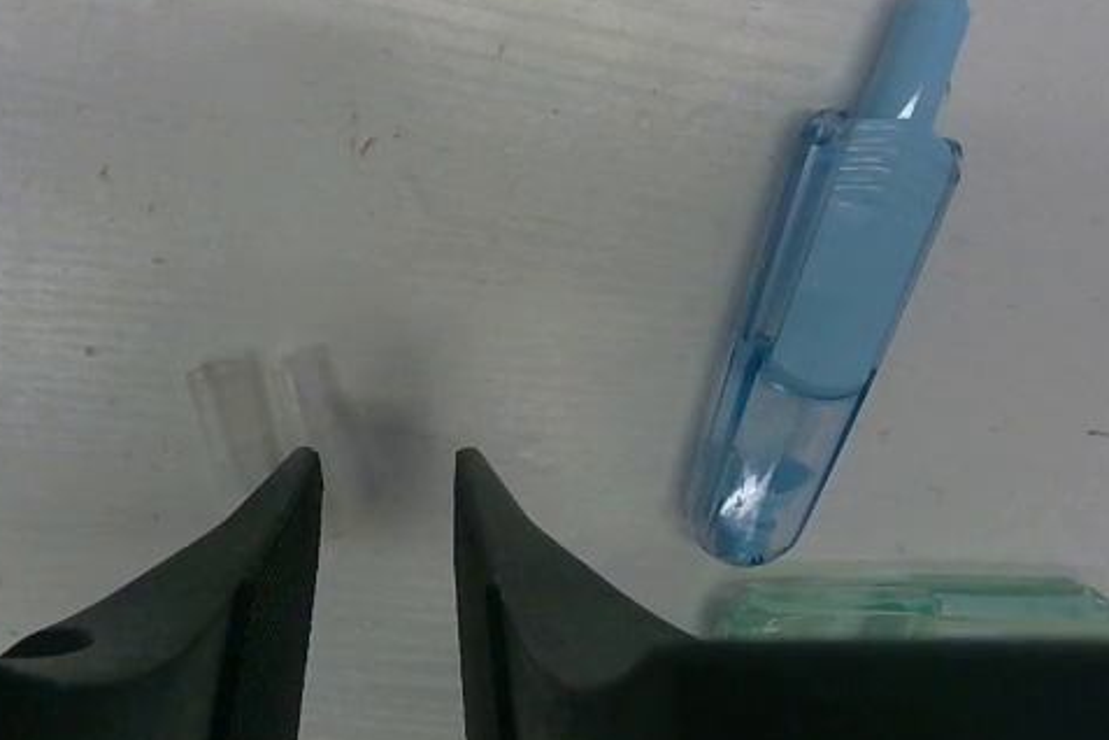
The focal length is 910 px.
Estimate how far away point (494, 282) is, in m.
0.161
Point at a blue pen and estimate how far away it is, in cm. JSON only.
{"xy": [868, 187], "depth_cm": 14.8}
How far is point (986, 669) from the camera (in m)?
0.034
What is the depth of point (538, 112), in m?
0.153
